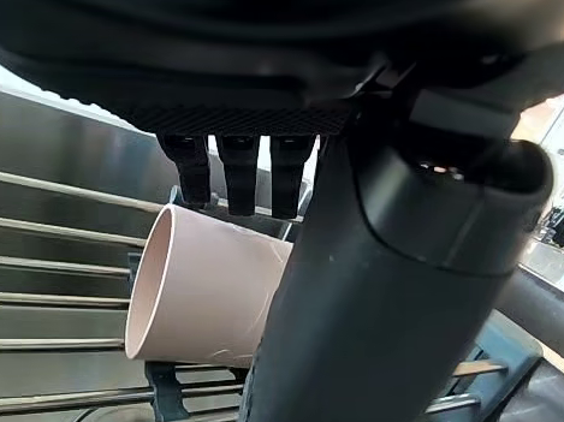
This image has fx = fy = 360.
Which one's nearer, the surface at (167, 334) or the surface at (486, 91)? surface at (486, 91)
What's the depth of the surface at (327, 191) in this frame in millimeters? 81
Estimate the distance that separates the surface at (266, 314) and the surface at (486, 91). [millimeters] 182
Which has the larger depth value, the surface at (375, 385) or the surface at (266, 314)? surface at (266, 314)
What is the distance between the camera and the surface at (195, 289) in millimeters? 197
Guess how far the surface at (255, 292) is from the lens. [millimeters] 215
